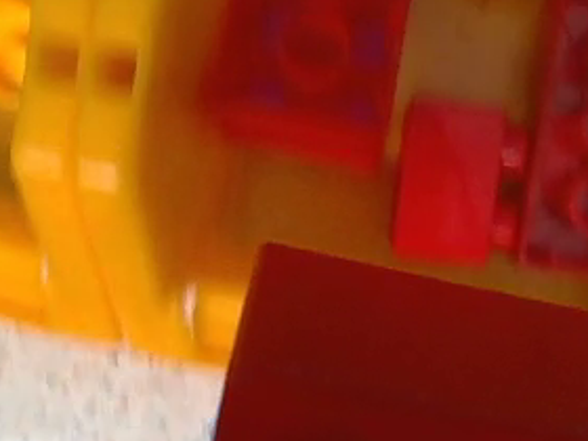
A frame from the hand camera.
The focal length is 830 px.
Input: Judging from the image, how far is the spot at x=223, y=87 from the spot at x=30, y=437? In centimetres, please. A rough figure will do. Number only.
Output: 12
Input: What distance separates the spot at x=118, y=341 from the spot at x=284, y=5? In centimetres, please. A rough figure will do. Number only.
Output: 8
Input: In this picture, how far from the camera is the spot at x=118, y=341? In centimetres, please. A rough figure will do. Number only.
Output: 17
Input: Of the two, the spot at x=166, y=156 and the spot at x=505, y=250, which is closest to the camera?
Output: spot at x=166, y=156
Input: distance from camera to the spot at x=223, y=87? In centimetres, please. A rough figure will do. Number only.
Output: 15
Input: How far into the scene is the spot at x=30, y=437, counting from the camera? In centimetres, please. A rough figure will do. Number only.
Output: 22
